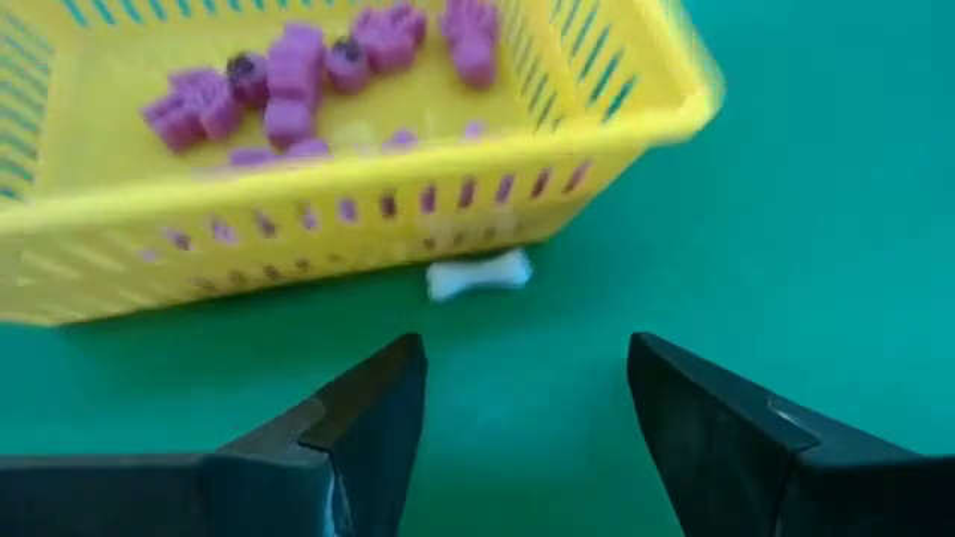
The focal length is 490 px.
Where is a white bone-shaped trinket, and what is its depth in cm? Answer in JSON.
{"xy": [478, 276], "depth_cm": 12.9}
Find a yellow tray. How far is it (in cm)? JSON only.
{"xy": [627, 126], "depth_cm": 8.3}
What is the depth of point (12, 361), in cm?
11.3
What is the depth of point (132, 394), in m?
0.113
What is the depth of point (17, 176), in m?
0.124
